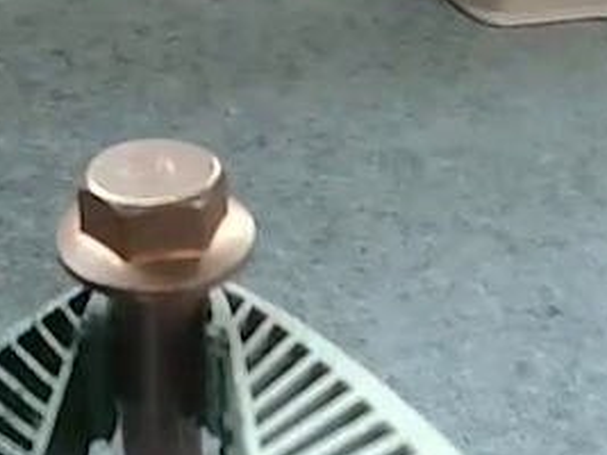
Prompt: Checking: how far is the point at (301, 53) from my camera right now? Answer in centimetres.
Response: 54.5 cm

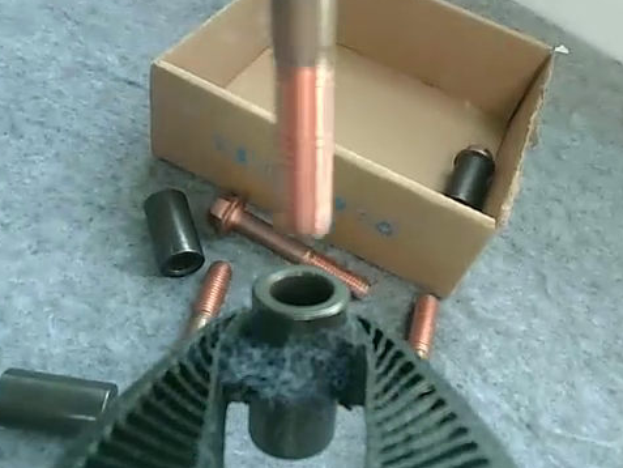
Prompt: Checking: how far is the sleeve near (293, 411) from my camera right now? Answer in centimetres.
Response: 10.8 cm

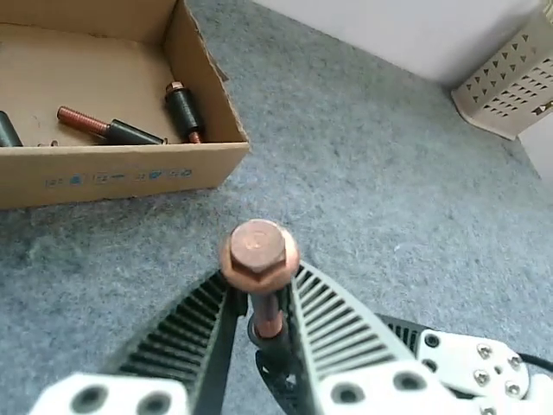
Prompt: Checking: how far is the pale perforated container near (514, 82) from my camera right now? Answer in centimetres.
Response: 57.1 cm

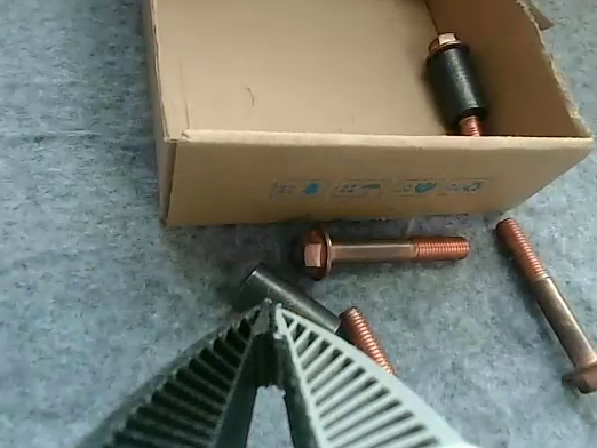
Prompt: Checking: how far is the loose black sleeve near (283, 294) from my camera right now? Answer in centimetres.
Response: 17.3 cm

